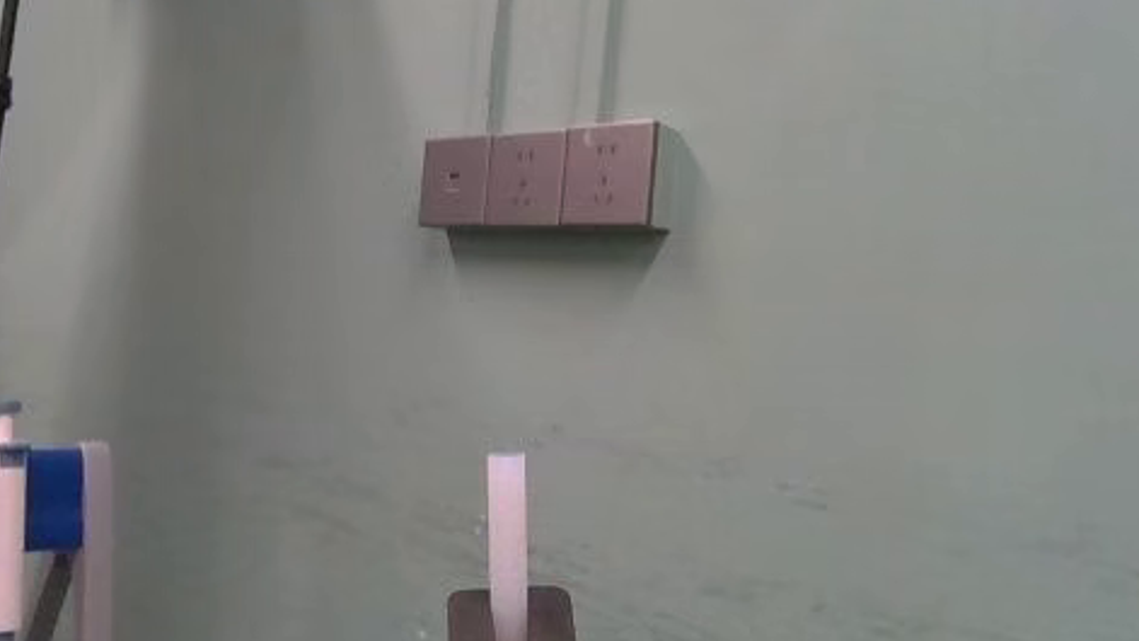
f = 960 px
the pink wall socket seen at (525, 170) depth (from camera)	0.843 m
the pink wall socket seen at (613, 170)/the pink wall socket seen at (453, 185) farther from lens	the pink wall socket seen at (453, 185)
